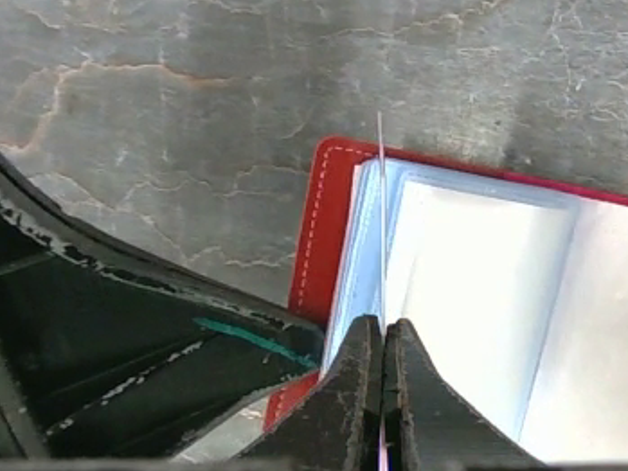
> The spot at (403, 351) and the spot at (213, 398): distance (inches)?
3.5 inches
> Which one is farther, camera-wise: the spot at (146, 191) or the spot at (213, 398)?
the spot at (146, 191)
> Next, the distance between the spot at (301, 175) and the spot at (439, 261). Answer in inches.
2.6 inches
